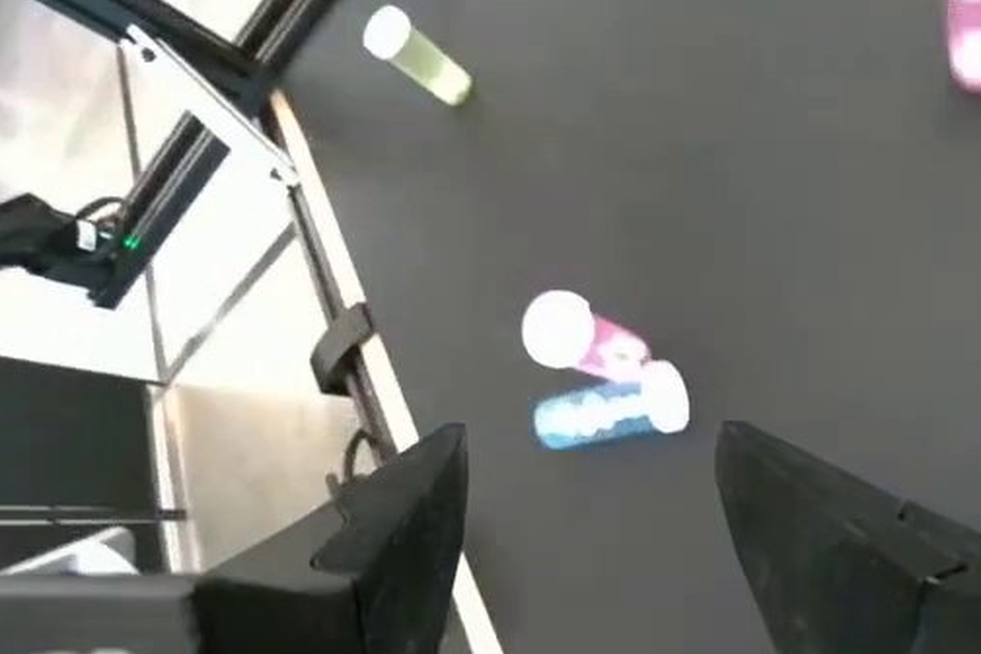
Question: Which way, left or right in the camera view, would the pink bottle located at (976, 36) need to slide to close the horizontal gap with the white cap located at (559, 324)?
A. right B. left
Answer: B

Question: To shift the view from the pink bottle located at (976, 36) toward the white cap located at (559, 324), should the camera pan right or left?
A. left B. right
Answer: A

